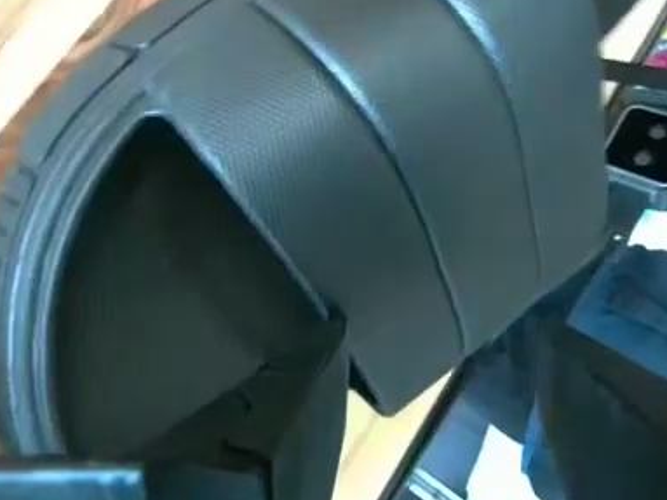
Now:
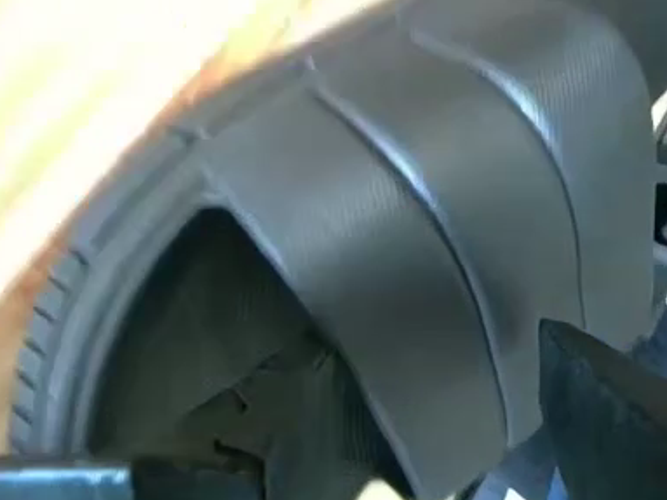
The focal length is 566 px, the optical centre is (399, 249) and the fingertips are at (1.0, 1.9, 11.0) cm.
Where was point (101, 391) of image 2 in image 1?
[61, 299]
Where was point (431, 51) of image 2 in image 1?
out of view
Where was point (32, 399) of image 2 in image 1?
out of view
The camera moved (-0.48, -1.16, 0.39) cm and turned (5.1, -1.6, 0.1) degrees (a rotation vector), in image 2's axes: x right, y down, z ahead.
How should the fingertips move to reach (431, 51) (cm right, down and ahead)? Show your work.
Match in image 1: out of view, so can't triangulate
Depth by eye ≈ 11.9 cm
Right of the camera = (x − centre x) × depth / focal length = (431 − 399) × 11.9 / 566 = 0.7 cm
Down from the camera = (y − centre y) × depth / focal length = (51 − 249) × 11.9 / 566 = -4.2 cm
From the fingertips = (right, down, depth) − fingertips = (0.7, -4.2, 11.9) − (1.0, 1.9, 11.0) = (-0.3, -6.1, 0.9) cm
Between the fingers? no
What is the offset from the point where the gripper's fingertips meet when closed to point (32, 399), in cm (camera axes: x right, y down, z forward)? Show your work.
Match in image 1: out of view, so can't triangulate
Depth by eye ≈ 9.9 cm
Right of the camera = (x − centre x) × depth / focal length = (32 − 399) × 9.9 / 566 = -6.4 cm
Down from the camera = (y − centre y) × depth / focal length = (399 − 249) × 9.9 / 566 = 2.6 cm
From the fingertips = (right, down, depth) − fingertips = (-6.4, 2.6, 9.9) − (1.0, 1.9, 11.0) = (-7.4, 0.7, -1.1) cm
Between the fingers? no
